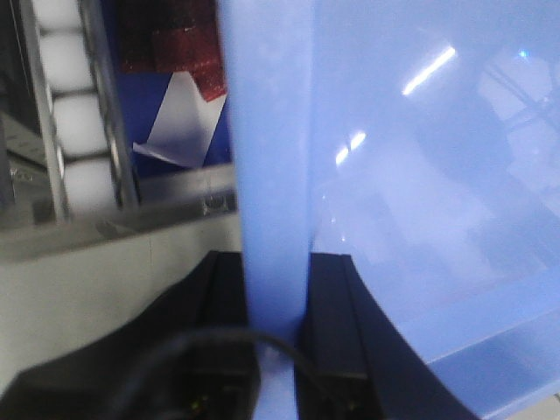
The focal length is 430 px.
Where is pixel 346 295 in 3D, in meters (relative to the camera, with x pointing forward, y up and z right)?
(0.090, -0.022, 0.016)

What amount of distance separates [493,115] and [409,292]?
0.093m

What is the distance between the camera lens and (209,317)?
3.31 inches

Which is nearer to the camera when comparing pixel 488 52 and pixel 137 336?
pixel 137 336

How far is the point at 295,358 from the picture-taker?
0.087m

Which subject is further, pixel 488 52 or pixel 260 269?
pixel 488 52

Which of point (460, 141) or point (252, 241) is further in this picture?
point (460, 141)

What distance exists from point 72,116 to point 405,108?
17.4cm

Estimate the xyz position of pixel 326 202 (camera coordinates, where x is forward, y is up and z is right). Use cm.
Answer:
(18.4, -0.5, 2.4)

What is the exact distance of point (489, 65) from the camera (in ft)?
0.623

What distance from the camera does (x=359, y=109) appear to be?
0.545 ft

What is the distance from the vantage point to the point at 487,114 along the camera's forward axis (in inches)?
7.73

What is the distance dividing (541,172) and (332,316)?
0.190 metres

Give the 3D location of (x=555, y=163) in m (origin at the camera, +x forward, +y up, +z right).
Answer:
(0.214, 0.014, 0.140)

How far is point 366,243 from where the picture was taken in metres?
0.197

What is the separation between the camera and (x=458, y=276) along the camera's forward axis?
0.221 meters

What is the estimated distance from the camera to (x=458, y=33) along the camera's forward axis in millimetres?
174

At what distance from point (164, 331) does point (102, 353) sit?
1.1cm

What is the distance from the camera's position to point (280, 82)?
7.0 centimetres

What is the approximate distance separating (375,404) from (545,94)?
0.673ft

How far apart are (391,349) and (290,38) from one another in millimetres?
54
